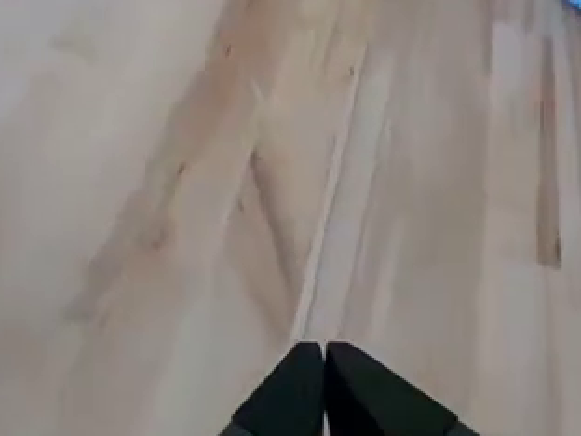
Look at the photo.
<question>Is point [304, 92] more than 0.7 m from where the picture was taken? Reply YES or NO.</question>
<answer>NO</answer>
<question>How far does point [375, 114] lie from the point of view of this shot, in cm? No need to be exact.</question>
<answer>39 cm</answer>
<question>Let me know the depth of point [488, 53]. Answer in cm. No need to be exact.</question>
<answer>44 cm</answer>
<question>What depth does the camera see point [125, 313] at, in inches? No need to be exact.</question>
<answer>11 in</answer>
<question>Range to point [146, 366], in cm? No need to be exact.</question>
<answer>27 cm</answer>
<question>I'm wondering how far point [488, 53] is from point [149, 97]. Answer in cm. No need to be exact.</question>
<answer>24 cm</answer>
